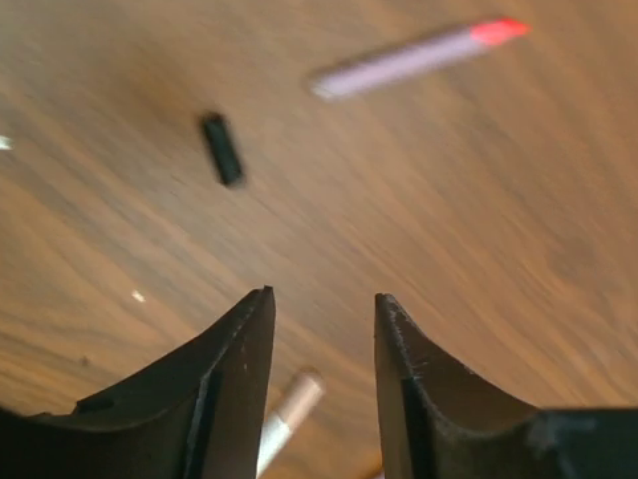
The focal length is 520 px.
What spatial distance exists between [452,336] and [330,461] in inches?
4.32

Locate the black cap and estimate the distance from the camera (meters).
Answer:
[223,147], 0.227 meters

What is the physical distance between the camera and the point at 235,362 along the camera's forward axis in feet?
0.318

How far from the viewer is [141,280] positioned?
249mm

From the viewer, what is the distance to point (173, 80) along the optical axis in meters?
0.218

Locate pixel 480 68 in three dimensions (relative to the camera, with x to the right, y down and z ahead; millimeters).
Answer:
(81, -85, 250)

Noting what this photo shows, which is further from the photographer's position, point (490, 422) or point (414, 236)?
point (414, 236)

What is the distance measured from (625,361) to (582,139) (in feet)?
0.612

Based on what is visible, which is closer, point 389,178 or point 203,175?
point 203,175

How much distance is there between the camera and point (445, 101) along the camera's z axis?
0.252m

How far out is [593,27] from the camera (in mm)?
256

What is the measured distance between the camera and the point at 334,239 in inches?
10.49

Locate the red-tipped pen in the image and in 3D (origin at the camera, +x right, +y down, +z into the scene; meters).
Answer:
(415, 56), at (0.044, -0.084, 0.230)

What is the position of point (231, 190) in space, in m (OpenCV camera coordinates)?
(-0.040, -0.023, 0.243)

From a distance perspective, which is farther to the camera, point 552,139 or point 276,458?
point 276,458

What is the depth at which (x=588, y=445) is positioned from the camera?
3.1 cm

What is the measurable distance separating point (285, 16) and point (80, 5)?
0.080m

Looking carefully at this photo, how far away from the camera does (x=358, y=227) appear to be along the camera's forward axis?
0.268 meters

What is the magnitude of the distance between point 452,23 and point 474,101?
1.59 inches
